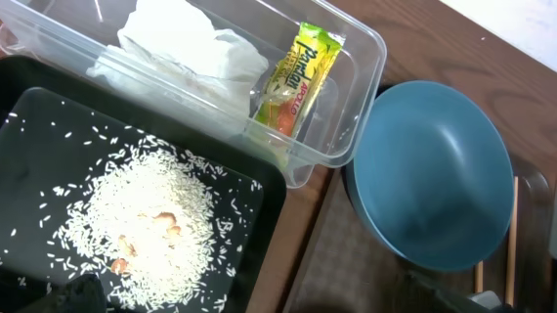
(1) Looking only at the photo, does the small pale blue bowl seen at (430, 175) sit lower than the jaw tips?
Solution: No.
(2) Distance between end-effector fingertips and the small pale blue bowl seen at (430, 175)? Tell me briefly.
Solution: The gap is 36.4 cm.
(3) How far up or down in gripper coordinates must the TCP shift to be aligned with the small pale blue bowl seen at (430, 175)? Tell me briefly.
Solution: It's 9.4 cm down in the gripper's frame.
